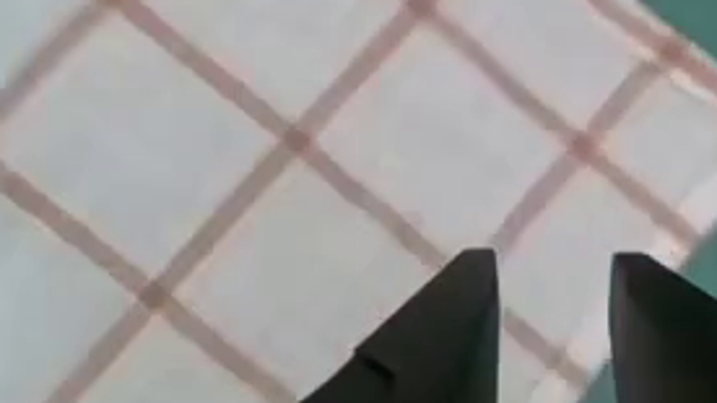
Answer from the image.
Between the spot at (471, 378) and the spot at (596, 310), the one that comes first in depth is the spot at (471, 378).
Judging by eye, the spot at (48, 110) is 24.7cm from the camera.
The image puts the spot at (333, 308) at a depth of 25.2cm.
The camera's distance to the spot at (471, 196) comes out to 25.5cm.
